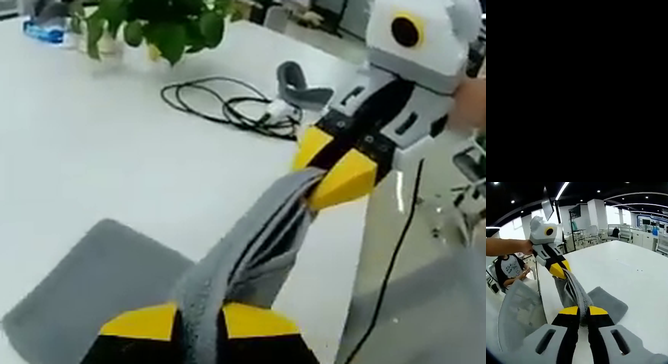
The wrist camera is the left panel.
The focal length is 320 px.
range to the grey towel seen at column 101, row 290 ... 28.5 centimetres
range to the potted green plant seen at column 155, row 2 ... 56.0 centimetres
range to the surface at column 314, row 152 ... 20.9 centimetres
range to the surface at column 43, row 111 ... 47.1 centimetres
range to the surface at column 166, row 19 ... 58.0 centimetres
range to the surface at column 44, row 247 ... 29.4 centimetres
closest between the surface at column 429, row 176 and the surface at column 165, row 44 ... the surface at column 165, row 44
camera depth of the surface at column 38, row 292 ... 25.4 centimetres
